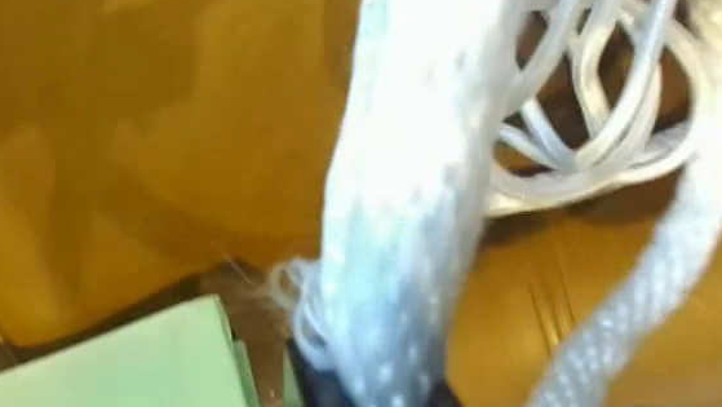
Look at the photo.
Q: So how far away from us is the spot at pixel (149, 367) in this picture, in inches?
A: 13.2
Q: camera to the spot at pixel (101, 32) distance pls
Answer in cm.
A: 32.3
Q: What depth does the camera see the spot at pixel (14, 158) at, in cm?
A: 34.1
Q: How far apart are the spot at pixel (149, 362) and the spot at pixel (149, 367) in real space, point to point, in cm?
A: 0.2
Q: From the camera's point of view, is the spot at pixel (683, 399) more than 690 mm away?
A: no
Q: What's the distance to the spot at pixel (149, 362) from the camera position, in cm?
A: 33.6
